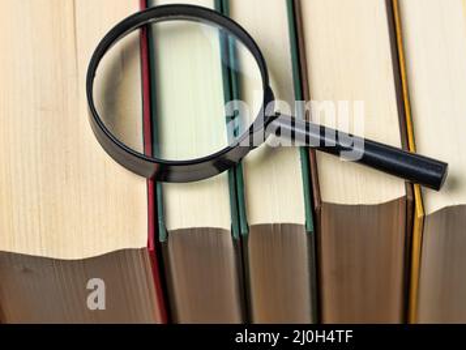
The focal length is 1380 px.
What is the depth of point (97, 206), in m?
0.557
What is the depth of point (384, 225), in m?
0.563
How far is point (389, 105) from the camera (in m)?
0.573
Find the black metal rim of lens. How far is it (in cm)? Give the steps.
Position in the image: (196, 163)
Endpoints: (161, 5), (193, 180)
Apparent span = √((193 - 161)² + (180 - 5)²) = 178 px
True span ≈ 7.1 cm
Depth = focal length × true span / apparent span = 1380 × 7.1 / 178 = 55.0 cm
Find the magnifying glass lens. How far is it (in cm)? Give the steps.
Position in the image: (179, 89)
Endpoints: (93, 92), (263, 86)
Apparent span = √((263 - 93)² + (92 - 86)²) = 170 px
True span ≈ 7.0 cm
Depth = focal length × true span / apparent span = 1380 × 7.0 / 170 = 56.8 cm
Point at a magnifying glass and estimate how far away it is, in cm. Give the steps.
Position in the image: (209, 103)
Endpoints: (89, 64), (444, 176)
Apparent span = √((444 - 89)² + (176 - 64)²) = 372 px
True span ≈ 15.3 cm
Depth = focal length × true span / apparent span = 1380 × 15.3 / 372 = 56.8 cm
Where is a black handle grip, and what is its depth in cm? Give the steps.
Position in the image: (363, 150)
Endpoints: (272, 122), (445, 178)
Apparent span = √((445 - 272)² + (178 - 122)²) = 182 px
True span ≈ 7.3 cm
Depth = focal length × true span / apparent span = 1380 × 7.3 / 182 = 55.4 cm
